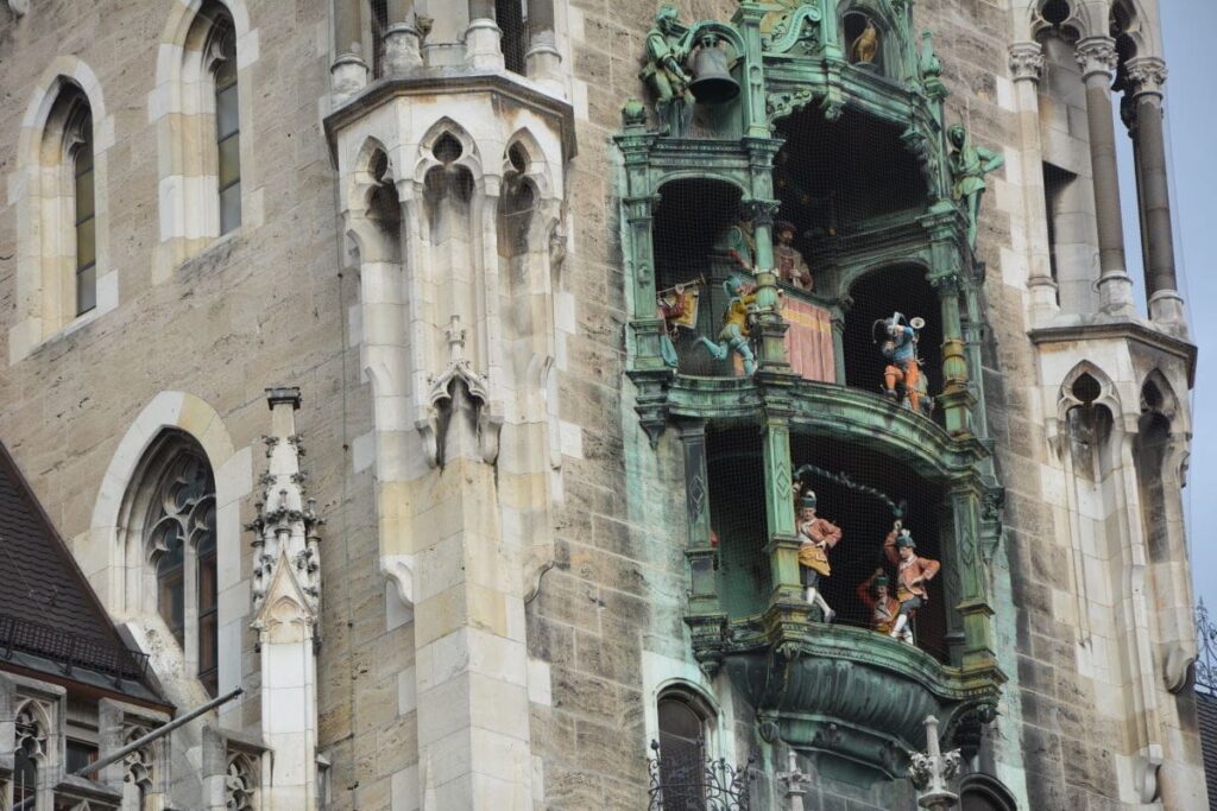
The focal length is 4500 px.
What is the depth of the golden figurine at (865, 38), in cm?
3628.1
